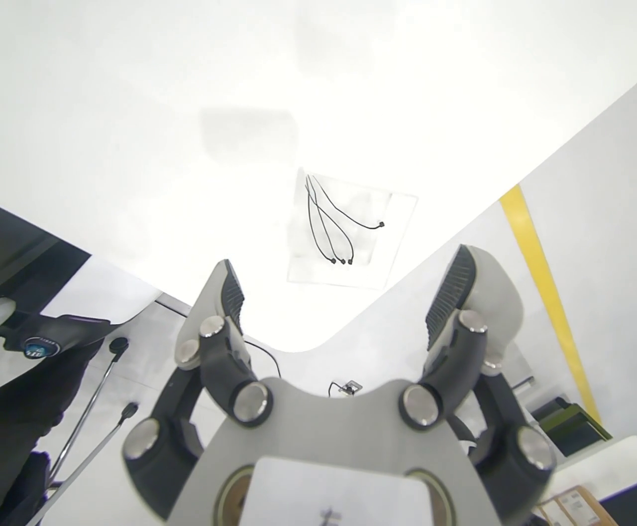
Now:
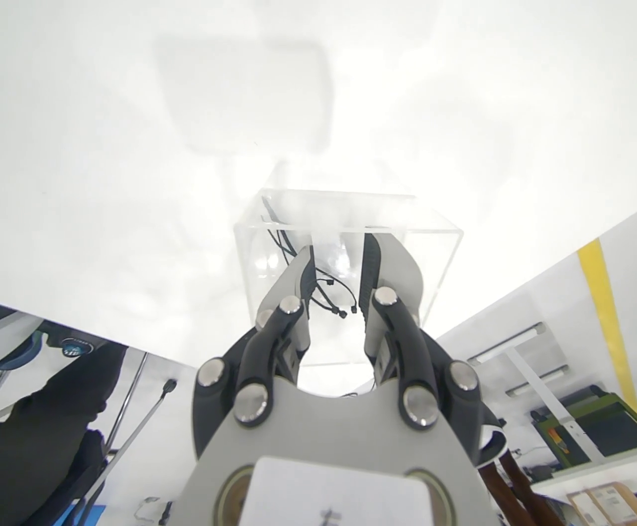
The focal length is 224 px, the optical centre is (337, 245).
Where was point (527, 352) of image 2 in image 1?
hidden
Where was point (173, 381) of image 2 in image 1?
[134, 405]
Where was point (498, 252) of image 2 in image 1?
[425, 216]
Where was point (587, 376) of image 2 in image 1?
[552, 388]
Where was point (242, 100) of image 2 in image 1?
[256, 98]
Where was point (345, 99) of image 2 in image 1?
[318, 103]
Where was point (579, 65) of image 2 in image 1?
[452, 95]
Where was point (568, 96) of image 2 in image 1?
[449, 112]
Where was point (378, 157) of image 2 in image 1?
[339, 140]
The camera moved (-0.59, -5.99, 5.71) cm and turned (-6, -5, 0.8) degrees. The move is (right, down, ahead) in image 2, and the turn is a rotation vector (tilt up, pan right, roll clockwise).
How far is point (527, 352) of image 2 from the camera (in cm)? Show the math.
Same point in image 1: hidden, so can't triangulate
Estimated depth ~ 148.3 cm
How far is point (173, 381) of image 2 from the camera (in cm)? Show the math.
Same point in image 1: (134, 405)
Lens distortion: small
Corrected for the turn = (134, 405) rotated by (6, 5, -0.8) degrees = (180, 365)
Parallax in y = 365 - 381 = -16 px
Pixels from centre = 365 - 245 = 120 px
Depth = (focal length * move down - pixels from centre * move ahead) / parallax = (224 * (-5.99) - 120 * 5.71) / (-16) = (-1341.76 - 685.2) / (-16) = -2026.96 / (-16) = 126.7 cm
